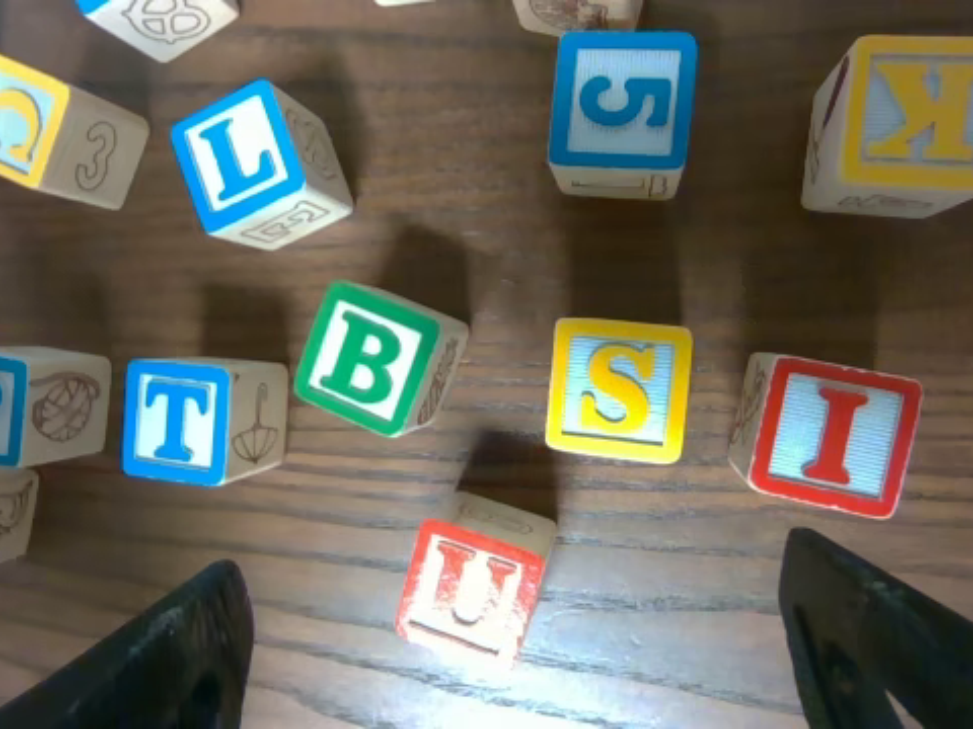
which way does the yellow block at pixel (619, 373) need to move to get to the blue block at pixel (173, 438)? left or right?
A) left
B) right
A
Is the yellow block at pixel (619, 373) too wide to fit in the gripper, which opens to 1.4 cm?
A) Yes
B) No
A
